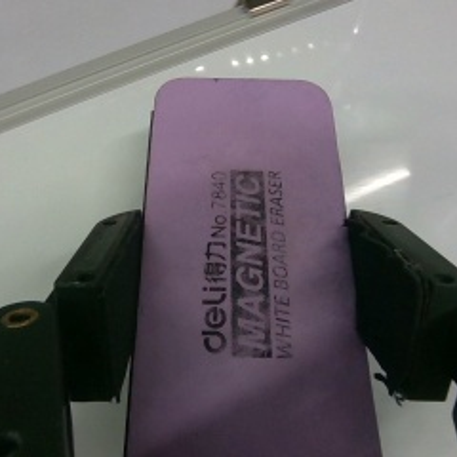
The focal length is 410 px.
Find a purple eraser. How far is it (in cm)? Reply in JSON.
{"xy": [252, 389], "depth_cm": 7.7}
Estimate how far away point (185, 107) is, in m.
0.10
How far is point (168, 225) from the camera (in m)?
0.09
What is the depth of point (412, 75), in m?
0.15
